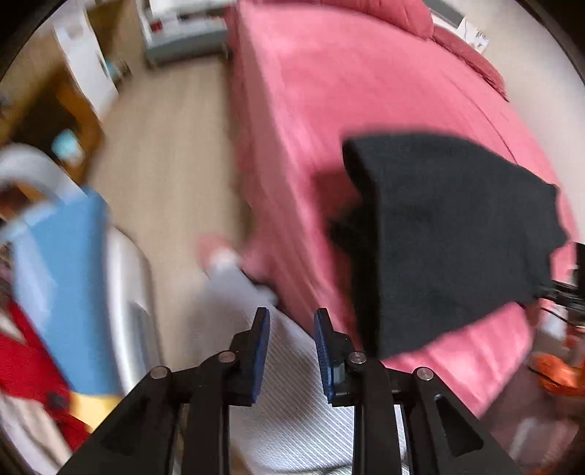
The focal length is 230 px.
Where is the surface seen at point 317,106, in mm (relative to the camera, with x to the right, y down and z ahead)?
(37, -203, 262)

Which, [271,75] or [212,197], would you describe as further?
[212,197]

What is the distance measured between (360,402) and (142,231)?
809 mm

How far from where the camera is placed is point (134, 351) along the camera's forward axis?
13.24 inches

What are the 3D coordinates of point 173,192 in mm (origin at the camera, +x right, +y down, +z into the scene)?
(-418, -220, 711)

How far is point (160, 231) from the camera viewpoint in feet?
2.185

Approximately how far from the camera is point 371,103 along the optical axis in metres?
0.272

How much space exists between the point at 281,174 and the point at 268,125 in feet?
0.281

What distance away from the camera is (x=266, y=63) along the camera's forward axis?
0.957 feet

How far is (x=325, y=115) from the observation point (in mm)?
256

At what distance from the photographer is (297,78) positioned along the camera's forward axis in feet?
0.919

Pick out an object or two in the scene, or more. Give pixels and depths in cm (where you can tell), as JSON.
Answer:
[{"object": "blurred blue panel", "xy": [70, 278]}, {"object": "pale ribbed fabric", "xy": [293, 409]}, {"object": "pink bed", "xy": [329, 95], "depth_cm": 27.1}, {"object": "black garment", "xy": [450, 234]}]

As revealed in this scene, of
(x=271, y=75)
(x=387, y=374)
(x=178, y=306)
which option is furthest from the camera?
(x=178, y=306)

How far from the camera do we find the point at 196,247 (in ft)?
2.185

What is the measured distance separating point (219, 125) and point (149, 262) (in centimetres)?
61.7

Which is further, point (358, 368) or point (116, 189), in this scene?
point (116, 189)

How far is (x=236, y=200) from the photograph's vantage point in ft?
2.367

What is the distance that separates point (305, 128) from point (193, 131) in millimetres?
788
